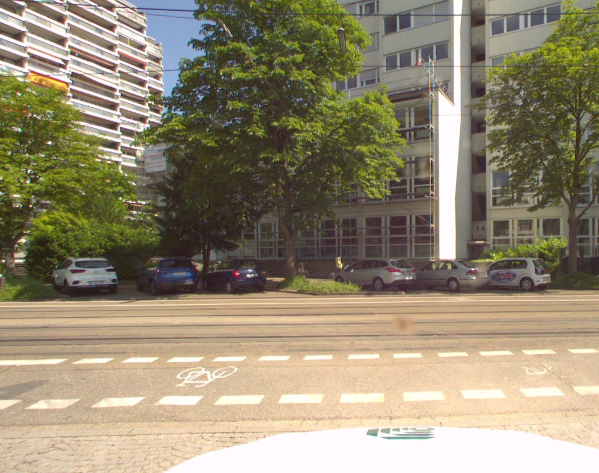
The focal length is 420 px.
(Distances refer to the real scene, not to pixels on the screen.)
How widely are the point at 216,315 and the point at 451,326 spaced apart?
6437mm

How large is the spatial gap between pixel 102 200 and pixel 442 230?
126 feet

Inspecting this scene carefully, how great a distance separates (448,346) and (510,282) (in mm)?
12290

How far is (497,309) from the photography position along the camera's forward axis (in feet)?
34.8

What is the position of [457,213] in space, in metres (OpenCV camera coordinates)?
(11.28, -1.69, 28.16)

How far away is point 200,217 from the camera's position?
79.1 feet

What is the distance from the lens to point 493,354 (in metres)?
5.87

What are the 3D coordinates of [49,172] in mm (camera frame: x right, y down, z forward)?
(-11707, -2981, 24200)

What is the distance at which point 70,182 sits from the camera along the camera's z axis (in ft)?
77.5

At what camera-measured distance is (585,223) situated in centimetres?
3074

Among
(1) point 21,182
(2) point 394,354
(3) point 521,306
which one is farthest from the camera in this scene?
(1) point 21,182

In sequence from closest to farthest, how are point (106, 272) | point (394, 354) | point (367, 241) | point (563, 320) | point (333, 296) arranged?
point (394, 354), point (563, 320), point (333, 296), point (106, 272), point (367, 241)

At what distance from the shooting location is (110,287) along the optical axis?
66.0ft

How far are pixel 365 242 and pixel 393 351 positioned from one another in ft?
72.1

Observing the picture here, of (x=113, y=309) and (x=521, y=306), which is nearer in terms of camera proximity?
(x=521, y=306)

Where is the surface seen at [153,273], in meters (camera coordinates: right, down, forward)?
(-5.72, 1.58, 19.02)

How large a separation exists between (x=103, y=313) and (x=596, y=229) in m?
29.7

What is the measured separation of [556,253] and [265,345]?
2133 centimetres

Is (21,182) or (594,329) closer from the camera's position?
(594,329)

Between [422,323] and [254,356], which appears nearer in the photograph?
[254,356]

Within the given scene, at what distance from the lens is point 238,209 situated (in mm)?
23292

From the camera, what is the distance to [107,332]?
9.85m

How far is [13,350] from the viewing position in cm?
847
